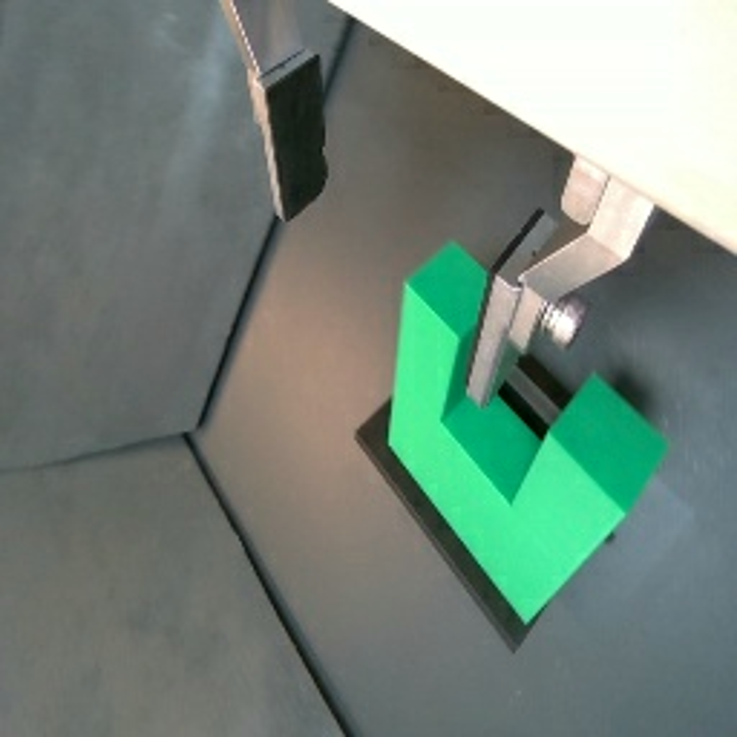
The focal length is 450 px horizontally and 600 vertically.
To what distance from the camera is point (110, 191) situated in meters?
0.332

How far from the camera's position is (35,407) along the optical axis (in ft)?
1.267

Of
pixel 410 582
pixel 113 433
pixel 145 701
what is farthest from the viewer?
pixel 113 433

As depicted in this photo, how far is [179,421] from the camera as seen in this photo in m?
0.399

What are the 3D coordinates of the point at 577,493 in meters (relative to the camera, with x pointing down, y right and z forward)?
(0.033, 0.075, 0.154)

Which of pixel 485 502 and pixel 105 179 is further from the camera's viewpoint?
pixel 105 179

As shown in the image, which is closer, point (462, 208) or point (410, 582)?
point (462, 208)

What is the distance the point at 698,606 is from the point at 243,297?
33.4cm

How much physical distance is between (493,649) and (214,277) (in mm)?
281

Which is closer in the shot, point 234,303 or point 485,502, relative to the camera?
point 485,502

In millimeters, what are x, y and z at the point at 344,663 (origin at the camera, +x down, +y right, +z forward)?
(161, -12, 323)

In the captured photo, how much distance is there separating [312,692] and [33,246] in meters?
0.328

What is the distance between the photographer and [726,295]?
19.9cm

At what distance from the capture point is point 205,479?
1.331ft

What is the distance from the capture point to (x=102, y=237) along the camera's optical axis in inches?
13.51

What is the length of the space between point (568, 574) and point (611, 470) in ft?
0.151

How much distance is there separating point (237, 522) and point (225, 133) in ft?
0.773

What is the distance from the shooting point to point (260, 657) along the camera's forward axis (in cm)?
33.7

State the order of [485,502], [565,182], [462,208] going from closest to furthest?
1. [485,502]
2. [565,182]
3. [462,208]

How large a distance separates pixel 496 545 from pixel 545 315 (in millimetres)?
121

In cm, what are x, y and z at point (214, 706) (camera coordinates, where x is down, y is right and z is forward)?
(18.5, -10.6, 32.4)

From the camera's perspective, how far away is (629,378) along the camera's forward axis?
0.723ft

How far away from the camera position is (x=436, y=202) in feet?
0.909
